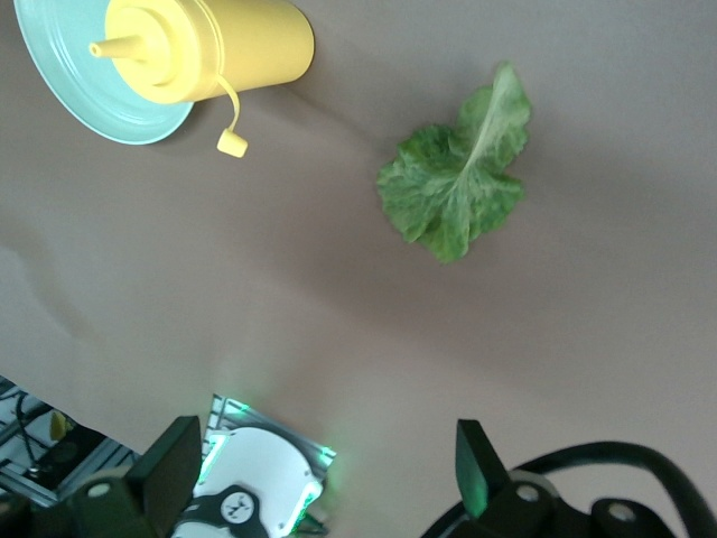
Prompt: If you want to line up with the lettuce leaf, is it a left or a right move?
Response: right

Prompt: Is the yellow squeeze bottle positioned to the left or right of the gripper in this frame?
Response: left

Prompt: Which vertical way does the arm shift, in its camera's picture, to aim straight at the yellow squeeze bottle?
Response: up

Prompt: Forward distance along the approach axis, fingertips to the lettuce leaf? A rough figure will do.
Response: about 230 mm

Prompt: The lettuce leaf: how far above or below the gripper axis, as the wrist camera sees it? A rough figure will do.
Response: up by 102 mm

